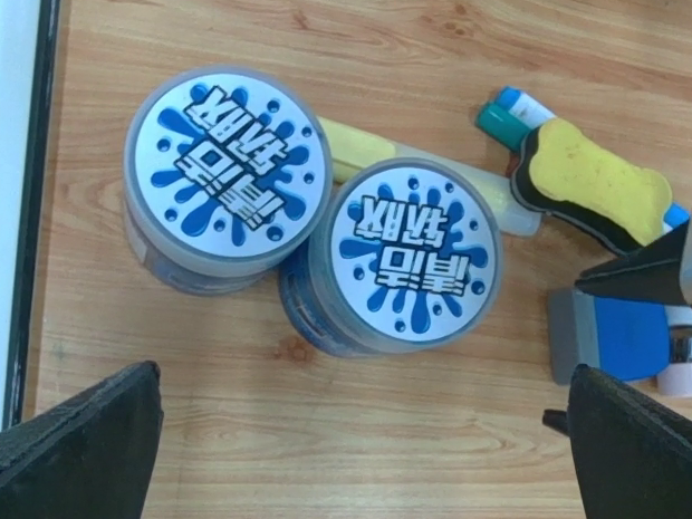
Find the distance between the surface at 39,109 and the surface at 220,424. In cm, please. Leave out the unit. 13.6
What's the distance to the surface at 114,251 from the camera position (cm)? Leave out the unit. 27.8
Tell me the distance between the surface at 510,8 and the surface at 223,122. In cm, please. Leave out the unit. 18.8
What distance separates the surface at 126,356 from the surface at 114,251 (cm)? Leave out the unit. 4.0
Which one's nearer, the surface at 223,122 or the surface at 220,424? surface at 223,122
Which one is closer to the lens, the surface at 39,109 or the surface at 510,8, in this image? surface at 39,109
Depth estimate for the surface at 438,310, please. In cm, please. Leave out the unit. 23.7
